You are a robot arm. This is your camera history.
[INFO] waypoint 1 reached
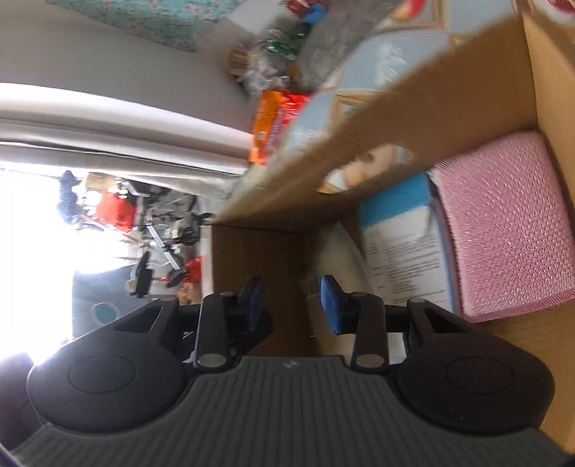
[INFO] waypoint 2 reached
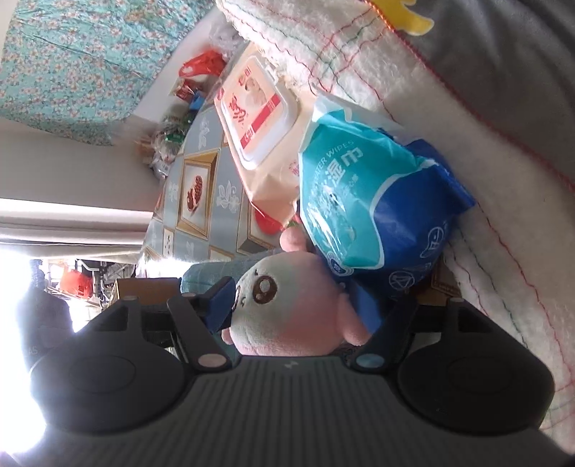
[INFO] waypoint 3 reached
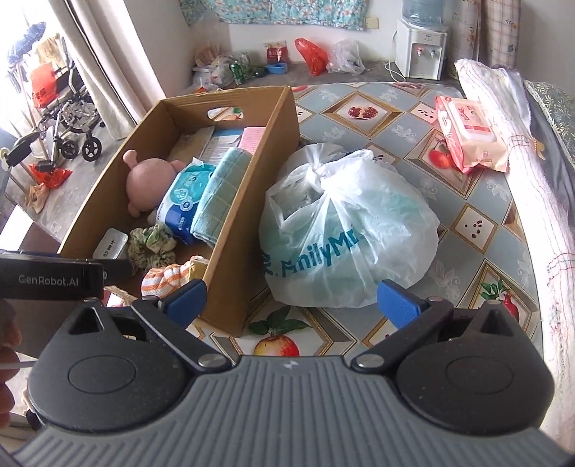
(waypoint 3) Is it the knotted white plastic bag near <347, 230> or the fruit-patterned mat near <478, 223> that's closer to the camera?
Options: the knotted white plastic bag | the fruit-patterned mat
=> the knotted white plastic bag
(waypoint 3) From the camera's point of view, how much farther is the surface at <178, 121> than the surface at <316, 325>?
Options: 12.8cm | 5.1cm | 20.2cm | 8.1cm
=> 20.2cm
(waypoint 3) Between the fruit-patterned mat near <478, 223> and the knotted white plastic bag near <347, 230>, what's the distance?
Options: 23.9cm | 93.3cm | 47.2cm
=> 23.9cm
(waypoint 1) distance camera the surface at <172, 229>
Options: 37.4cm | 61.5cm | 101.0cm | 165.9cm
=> 165.9cm
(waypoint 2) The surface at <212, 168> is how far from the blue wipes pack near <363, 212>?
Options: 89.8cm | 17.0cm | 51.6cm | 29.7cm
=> 29.7cm
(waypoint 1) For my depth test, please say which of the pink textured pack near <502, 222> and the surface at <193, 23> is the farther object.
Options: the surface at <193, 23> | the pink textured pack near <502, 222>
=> the surface at <193, 23>
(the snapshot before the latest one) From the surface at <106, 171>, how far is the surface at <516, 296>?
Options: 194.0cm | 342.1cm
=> 194.0cm
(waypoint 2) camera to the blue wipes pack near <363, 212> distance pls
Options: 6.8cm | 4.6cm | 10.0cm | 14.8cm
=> 10.0cm
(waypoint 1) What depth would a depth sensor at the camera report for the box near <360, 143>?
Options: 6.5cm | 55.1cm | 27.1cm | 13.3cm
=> 13.3cm
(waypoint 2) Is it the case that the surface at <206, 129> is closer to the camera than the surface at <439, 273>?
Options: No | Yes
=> No
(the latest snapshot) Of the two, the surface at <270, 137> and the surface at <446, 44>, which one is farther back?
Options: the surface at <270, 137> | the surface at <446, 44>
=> the surface at <446, 44>
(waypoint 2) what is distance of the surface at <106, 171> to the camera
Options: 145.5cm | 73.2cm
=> 145.5cm
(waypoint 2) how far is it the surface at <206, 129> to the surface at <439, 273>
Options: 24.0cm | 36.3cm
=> 36.3cm
